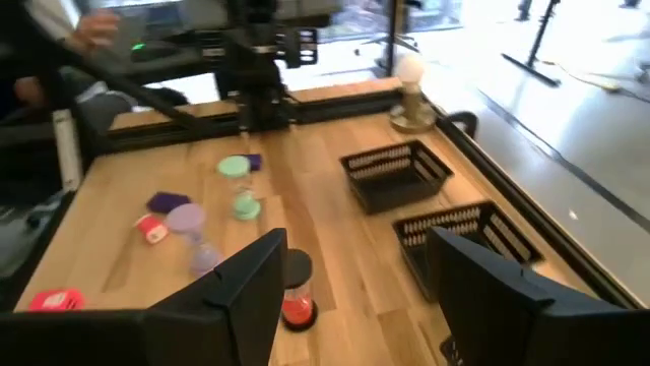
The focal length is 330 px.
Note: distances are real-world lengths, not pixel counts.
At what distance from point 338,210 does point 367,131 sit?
24.9 centimetres

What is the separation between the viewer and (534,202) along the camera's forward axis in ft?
1.663

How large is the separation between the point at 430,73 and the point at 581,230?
191.6 cm

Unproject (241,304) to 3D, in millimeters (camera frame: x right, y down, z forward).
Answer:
(-18, 24, 64)

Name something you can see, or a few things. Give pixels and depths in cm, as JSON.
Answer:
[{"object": "red-and-black hourglass", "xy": [297, 296], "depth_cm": 34.6}]

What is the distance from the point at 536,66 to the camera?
2972 millimetres

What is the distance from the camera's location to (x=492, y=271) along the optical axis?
7.2cm

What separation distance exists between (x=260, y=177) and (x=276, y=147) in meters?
0.096

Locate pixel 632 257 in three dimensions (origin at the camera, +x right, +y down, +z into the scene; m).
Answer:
(1.344, 0.339, 1.453)

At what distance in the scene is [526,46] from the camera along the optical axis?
3321 mm

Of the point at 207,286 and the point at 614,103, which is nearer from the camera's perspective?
the point at 207,286

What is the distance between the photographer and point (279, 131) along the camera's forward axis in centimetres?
73.1

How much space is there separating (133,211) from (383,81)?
65.5 cm

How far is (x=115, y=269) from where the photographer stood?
46.1 centimetres

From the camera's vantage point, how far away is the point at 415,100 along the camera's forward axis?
26.92 inches

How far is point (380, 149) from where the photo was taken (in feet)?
1.883

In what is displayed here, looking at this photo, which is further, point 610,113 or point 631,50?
point 631,50

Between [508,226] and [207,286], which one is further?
[508,226]
